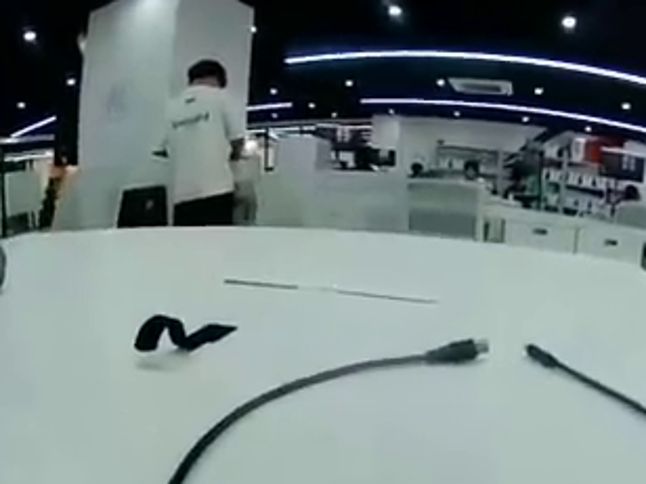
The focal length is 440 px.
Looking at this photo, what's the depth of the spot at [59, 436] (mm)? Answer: 220 millimeters or so.
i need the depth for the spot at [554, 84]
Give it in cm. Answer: I'd say 527.5 centimeters.
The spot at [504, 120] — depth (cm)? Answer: Looks like 566.2 centimeters.
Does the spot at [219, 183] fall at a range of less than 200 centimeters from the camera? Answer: no
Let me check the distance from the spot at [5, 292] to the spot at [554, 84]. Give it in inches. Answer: roughly 250.9 inches
